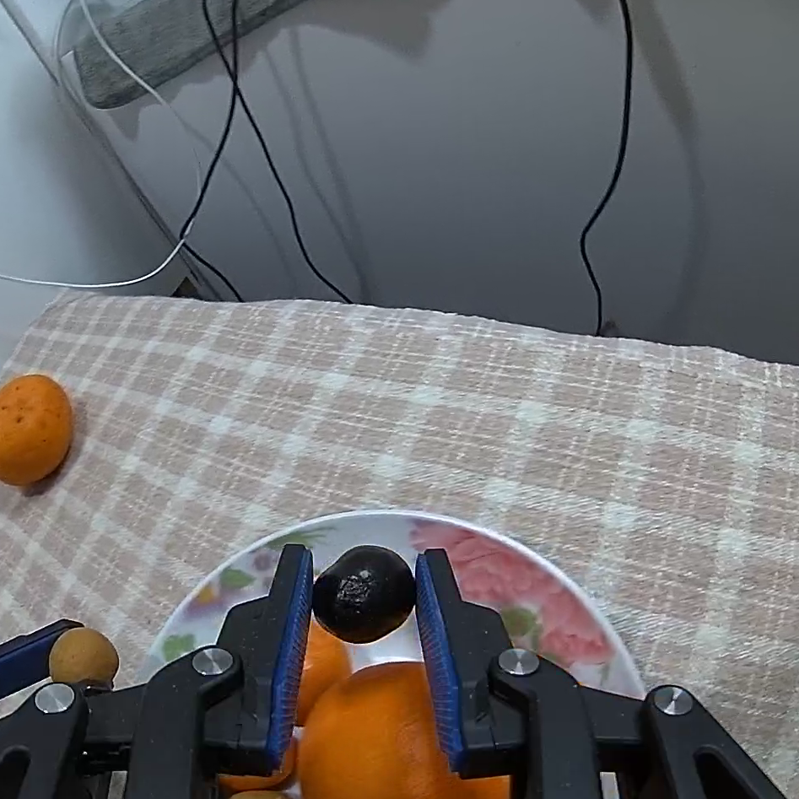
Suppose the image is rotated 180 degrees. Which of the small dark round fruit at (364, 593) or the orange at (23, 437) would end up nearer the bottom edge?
The orange
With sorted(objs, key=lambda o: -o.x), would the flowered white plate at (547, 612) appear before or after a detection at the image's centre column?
Before
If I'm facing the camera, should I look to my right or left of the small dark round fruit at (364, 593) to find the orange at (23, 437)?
Right
